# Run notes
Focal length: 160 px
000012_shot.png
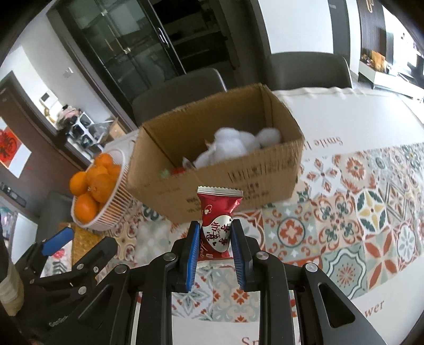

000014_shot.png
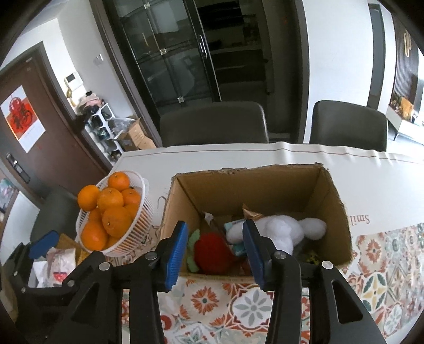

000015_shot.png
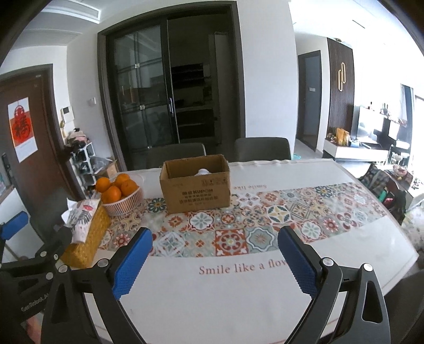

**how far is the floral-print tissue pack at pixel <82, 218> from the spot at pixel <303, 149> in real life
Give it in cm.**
Approx. 360.8 cm

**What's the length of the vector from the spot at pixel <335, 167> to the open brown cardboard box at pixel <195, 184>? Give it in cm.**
Approx. 86.2 cm

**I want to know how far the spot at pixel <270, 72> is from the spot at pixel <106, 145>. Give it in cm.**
Approx. 203.5 cm

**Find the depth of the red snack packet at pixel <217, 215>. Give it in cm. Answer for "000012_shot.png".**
Approx. 11.5 cm

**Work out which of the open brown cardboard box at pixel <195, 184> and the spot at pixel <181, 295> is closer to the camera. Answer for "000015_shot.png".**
The spot at pixel <181, 295>

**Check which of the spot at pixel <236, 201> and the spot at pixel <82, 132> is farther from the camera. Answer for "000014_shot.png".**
The spot at pixel <82, 132>

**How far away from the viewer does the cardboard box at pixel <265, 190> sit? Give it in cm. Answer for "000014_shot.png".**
Approx. 25.9 cm

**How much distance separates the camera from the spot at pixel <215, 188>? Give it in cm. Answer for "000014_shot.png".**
Approx. 26.8 cm

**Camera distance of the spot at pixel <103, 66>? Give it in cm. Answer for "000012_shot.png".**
Approx. 95.5 cm

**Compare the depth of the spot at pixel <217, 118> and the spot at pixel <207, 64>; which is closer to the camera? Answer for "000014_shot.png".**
The spot at pixel <217, 118>

